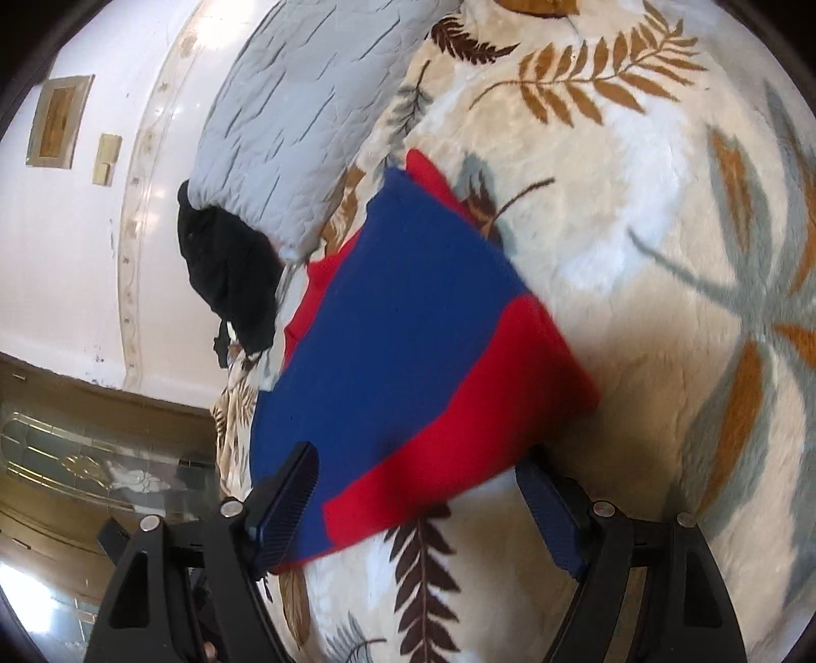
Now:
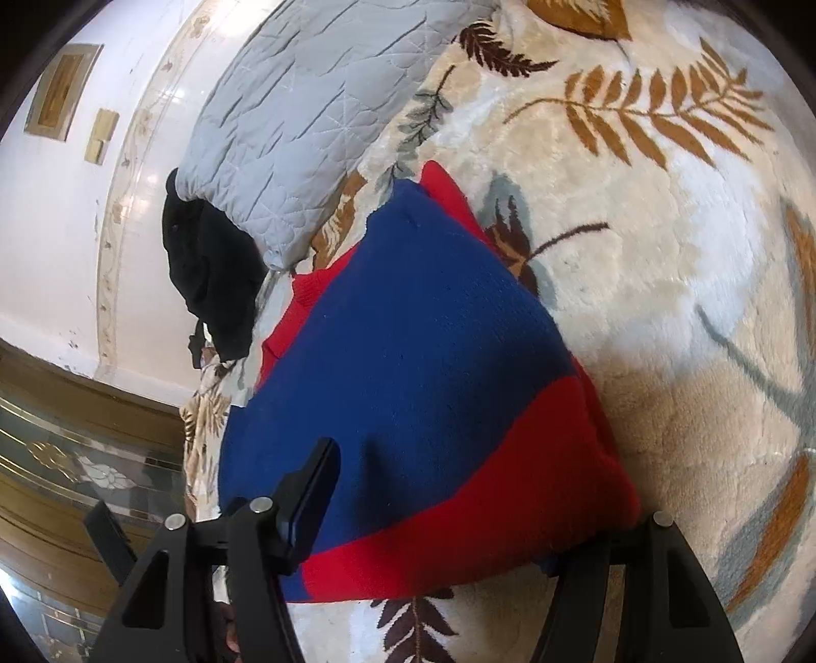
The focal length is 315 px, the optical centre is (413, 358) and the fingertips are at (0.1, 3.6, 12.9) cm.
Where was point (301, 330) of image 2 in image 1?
[318, 313]
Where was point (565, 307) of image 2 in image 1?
[523, 252]
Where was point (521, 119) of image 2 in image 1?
[483, 103]
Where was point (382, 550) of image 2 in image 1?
[387, 481]
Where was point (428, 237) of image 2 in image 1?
[411, 213]
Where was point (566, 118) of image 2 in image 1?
[520, 96]
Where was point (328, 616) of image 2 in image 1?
[348, 563]
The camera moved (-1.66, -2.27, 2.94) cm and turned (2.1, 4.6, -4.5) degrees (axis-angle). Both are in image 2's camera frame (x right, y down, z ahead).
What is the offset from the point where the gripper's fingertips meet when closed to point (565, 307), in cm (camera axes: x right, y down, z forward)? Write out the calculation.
Same point in image 1: (523, 252)
Lens distortion: small
With the camera's turn undone = (523, 252) rotated by (-2.1, -4.6, 4.5) degrees = (502, 275)
Shift in x = 502 - 565 = -63 px
Pixels from centre = 502 - 413 = 89 px
Depth = (focal length × move right - pixels from centre × move ahead) / shift = (315 × (-1.66) - 89 × 2.94) / (-63) = (-522.9 - 261.66) / (-63) = -784.56 / (-63) = 12.5 cm
Right of the camera ≈ 6.7 cm
Down from the camera ≈ -2.2 cm
Offset = (right, down, depth) - fingertips = (6.7, -2.2, 12.5) - (0.1, 3.6, 12.9) = (6.6, -5.8, -0.4) cm
Between the fingers? no
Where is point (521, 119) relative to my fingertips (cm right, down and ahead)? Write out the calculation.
Same point in image 1: (483, 103)
Lens distortion: large, but it mostly cancels out here
With the camera's turn undone = (483, 103) rotated by (-2.1, -4.6, 4.5) degrees = (474, 130)
Shift in x = 474 - 521 = -47 px
Pixels from centre = 474 - 413 = 61 px
Depth = (focal length × move right - pixels from centre × move ahead) / shift = (315 × (-1.66) - 61 × 2.94) / (-47) = (-522.9 - 179.34) / (-47) = -702.24 / (-47) = 14.9 cm
Right of the camera ≈ 6.9 cm
Down from the camera ≈ -15.3 cm
Offset = (right, down, depth) - fingertips = (6.9, -15.3, 14.9) - (0.1, 3.6, 12.9) = (6.8, -18.9, 2.0) cm
Between the fingers? no
